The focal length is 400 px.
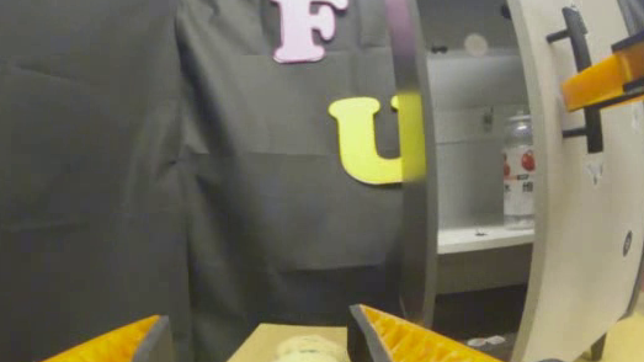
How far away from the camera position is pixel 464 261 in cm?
84.7

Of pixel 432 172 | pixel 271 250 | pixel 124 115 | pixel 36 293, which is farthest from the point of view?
pixel 271 250

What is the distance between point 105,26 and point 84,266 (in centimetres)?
80.7

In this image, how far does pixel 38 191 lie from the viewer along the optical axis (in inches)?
29.59

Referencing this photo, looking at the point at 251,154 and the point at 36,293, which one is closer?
the point at 36,293

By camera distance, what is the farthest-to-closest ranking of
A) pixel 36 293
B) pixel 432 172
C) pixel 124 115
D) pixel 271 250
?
pixel 271 250, pixel 124 115, pixel 36 293, pixel 432 172

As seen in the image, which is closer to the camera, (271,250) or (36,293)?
(36,293)

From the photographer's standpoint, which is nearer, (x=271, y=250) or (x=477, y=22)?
(x=477, y=22)

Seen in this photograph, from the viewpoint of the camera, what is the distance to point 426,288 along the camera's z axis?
55.9cm

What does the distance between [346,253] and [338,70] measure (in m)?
0.73

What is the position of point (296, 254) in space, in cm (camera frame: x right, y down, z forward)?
(-7.8, 27.7, 128.5)

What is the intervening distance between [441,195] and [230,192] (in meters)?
0.73

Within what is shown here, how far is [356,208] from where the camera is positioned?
1298mm

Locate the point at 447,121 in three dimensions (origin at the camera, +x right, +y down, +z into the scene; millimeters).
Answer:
(275, -134, 814)

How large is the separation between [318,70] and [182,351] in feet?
4.04

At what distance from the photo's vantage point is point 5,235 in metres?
0.65

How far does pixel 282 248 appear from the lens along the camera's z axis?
1287mm

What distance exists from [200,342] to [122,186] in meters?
0.73

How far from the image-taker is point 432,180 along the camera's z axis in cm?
54.7

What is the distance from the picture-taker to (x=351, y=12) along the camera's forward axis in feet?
4.70

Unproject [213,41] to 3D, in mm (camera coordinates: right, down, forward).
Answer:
(-407, -603, 1368)

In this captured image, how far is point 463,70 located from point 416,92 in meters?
0.30

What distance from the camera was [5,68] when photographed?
24.89 inches
